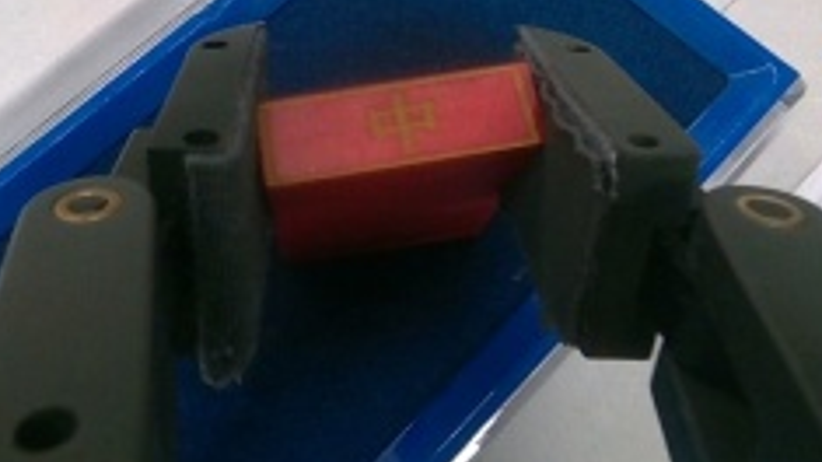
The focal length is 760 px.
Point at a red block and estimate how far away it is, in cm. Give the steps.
Position in the image: (400, 166)
Opposite edges: (263, 183), (540, 141)
Size in the image = sqrt((540 - 263)**2 + (183 - 141)**2) = 280 px
Actual size ~ 3.5 cm
Depth = focal length * actual size / size in the image = 760 * 3.5 / 280 = 9.5 cm
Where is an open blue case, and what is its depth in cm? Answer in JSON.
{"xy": [624, 8], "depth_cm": 13.8}
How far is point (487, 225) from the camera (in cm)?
12.3
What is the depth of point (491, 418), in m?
0.114
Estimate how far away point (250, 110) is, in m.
0.089
